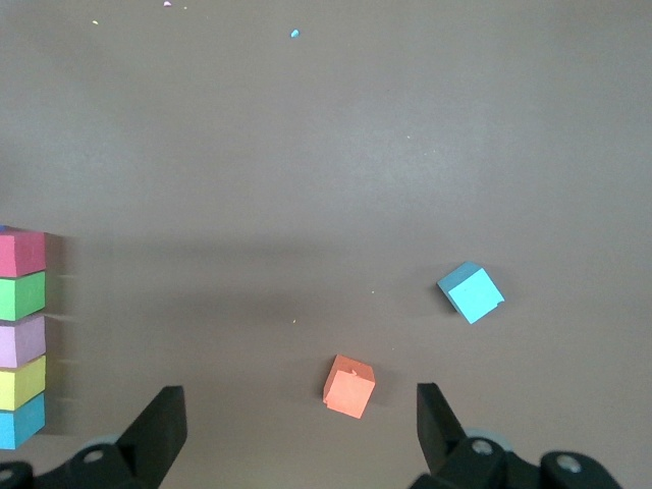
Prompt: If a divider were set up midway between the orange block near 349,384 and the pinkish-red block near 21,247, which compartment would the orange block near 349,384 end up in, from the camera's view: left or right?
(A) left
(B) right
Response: B

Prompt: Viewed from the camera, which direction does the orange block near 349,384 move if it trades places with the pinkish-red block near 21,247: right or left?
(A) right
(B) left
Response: B

